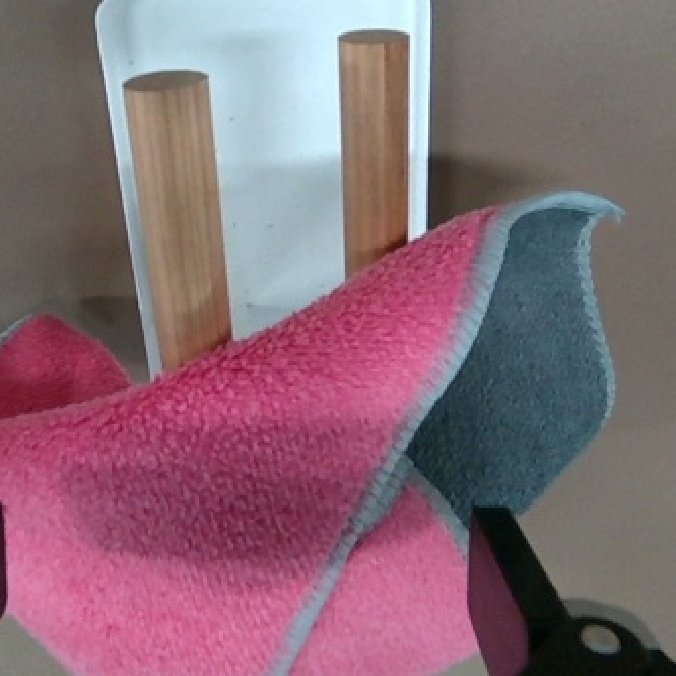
> How far is it, along the gripper's heading, from the fingertips to the white tray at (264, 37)?
[A] 42 mm [B] 28 mm [C] 64 mm [D] 99 mm
D
> Shift the hand to face the white tray: how much over and up or down?
[A] right 2 mm; up 114 mm [B] right 2 mm; down 114 mm
A
